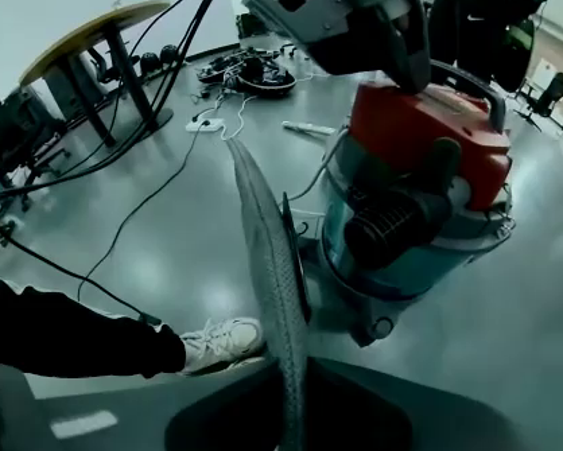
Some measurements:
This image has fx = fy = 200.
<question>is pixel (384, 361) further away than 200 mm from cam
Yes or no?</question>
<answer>Yes.</answer>
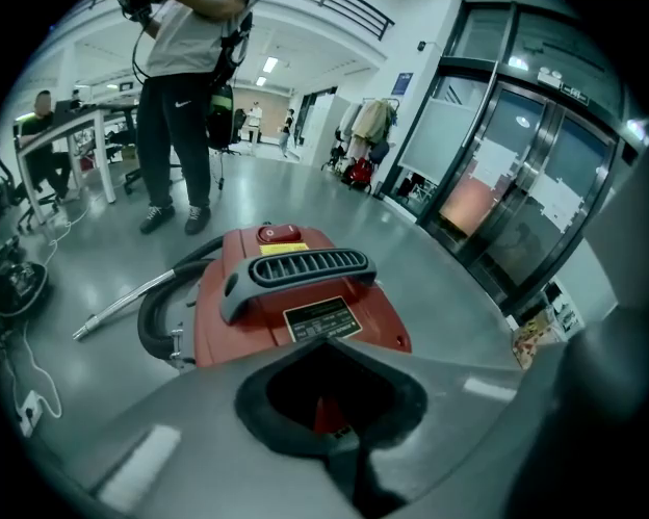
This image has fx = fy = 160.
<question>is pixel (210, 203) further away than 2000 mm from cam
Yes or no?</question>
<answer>No.</answer>
